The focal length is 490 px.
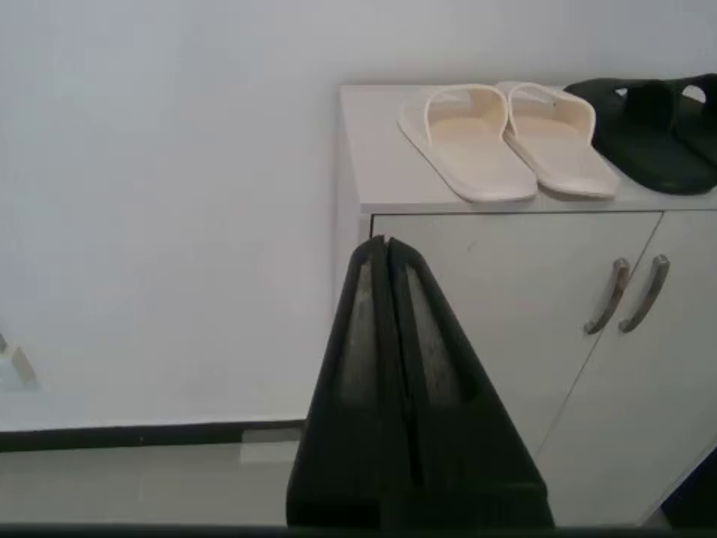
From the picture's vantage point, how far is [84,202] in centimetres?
55.6

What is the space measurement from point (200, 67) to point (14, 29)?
0.172 metres

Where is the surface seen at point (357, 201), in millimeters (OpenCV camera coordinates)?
(-1, -46, 328)

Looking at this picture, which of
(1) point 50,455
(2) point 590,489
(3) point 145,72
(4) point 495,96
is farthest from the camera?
(1) point 50,455

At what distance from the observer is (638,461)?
0.592 metres

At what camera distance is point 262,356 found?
0.746 meters

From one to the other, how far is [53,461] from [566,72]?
985 mm

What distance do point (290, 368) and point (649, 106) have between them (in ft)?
1.921

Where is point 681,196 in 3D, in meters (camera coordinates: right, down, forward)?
(0.239, -0.054, 0.359)

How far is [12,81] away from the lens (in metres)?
0.469

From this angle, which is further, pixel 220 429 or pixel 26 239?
pixel 220 429

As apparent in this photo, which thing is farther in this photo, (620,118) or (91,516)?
(91,516)

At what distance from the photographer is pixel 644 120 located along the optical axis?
16.49 inches

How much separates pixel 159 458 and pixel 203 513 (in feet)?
0.425

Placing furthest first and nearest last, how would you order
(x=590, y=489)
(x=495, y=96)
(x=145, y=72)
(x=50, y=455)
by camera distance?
(x=50, y=455) → (x=590, y=489) → (x=145, y=72) → (x=495, y=96)

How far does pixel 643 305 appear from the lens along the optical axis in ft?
1.319

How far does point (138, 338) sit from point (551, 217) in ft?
1.948

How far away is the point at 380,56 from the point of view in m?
0.504

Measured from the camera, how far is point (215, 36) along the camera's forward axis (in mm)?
471

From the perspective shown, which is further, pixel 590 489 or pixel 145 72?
pixel 590 489

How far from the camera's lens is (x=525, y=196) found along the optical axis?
12.44 inches

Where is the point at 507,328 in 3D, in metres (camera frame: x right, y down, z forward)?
(0.126, 0.050, 0.414)

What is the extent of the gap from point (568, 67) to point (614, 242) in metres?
0.268
